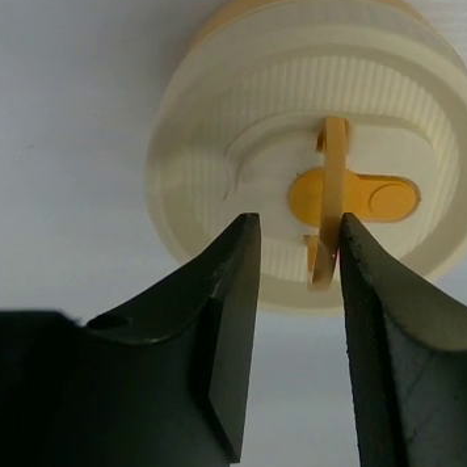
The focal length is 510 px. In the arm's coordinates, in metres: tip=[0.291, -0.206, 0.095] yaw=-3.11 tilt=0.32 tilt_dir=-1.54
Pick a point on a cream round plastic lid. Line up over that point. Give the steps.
Cream round plastic lid: pixel (307, 49)
Spot straight below the gripper: (296, 196)
Offset right in the picture ~ 0.003 m
Offset up in the picture ~ 0.046 m
Picture right, in the arm's axes = (cos(yaw), sin(yaw)) = (cos(-3.11), sin(-3.11)) = (-1.000, -0.032)
Picture up, in the arm's axes = (-sin(yaw), cos(yaw)) = (0.032, -1.000)
Move = offset right * picture right + offset up * picture up = 0.003 * (-1.000, -0.032) + 0.046 * (0.032, -1.000) = (-0.002, -0.046) m
New position = tip + move = (0.291, -0.206) + (-0.002, -0.046) = (0.289, -0.252) m
Distance to move = sqrt((-0.002)**2 + (-0.046)**2) = 0.046 m
Lined up to begin with (within 0.02 m)? 0.046 >= 0.02, so no
